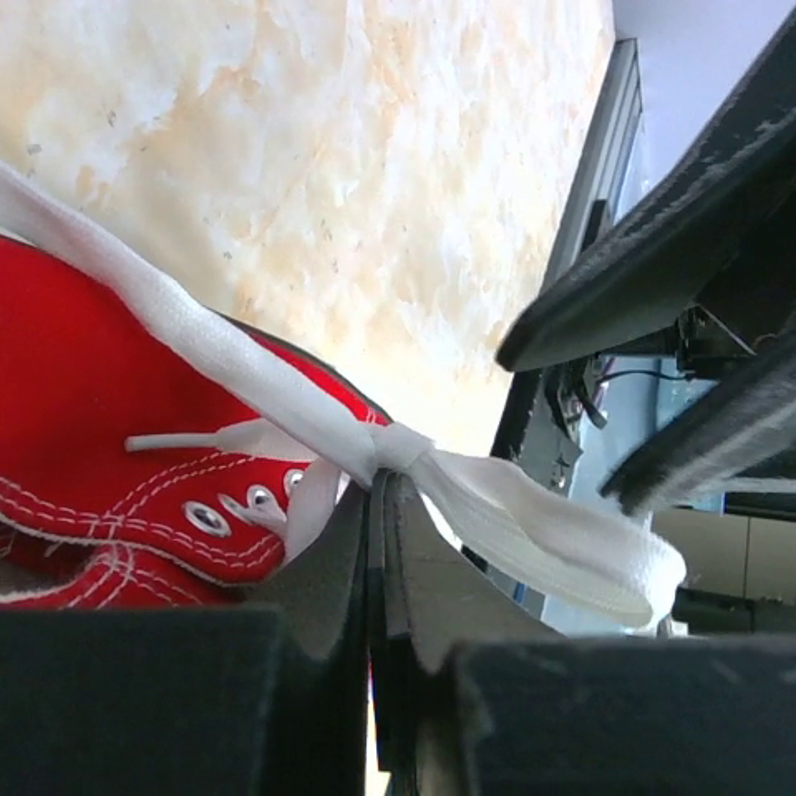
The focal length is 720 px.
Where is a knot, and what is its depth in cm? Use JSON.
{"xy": [402, 446], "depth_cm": 13.3}
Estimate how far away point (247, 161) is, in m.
0.198
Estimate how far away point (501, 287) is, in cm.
39.7
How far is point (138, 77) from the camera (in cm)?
16.2
